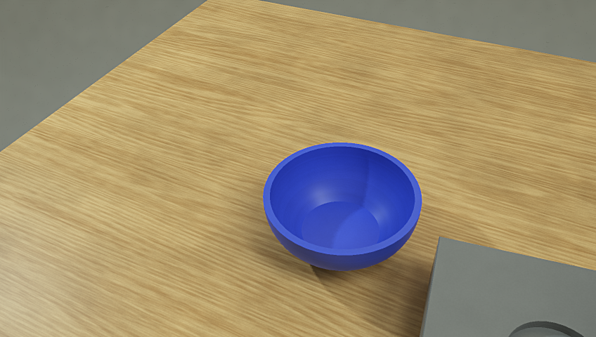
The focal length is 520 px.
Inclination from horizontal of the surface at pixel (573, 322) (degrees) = 0
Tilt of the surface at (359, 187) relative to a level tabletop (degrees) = 46
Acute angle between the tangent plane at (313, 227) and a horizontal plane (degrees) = 0
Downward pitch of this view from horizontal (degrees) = 42
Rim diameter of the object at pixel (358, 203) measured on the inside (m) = 0.088
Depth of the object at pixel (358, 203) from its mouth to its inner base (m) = 0.034
